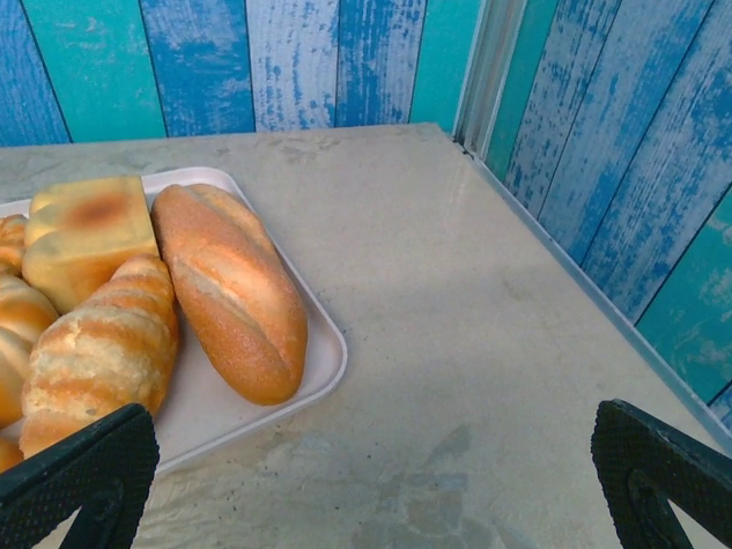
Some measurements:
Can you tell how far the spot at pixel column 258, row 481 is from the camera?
23.0 centimetres

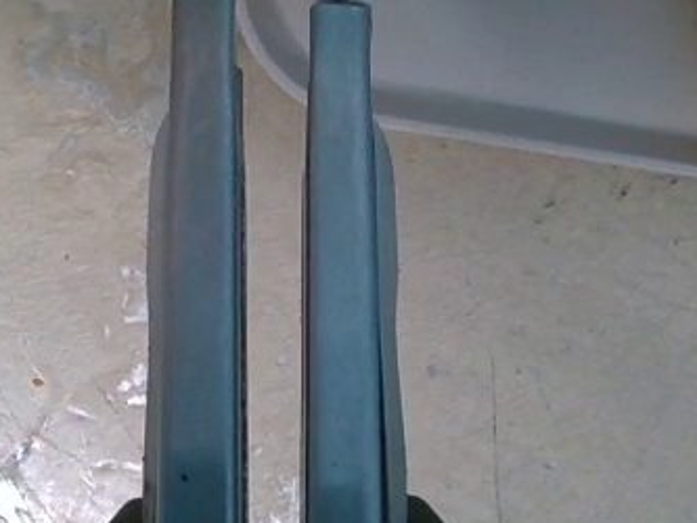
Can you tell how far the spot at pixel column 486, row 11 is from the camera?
20.4 centimetres

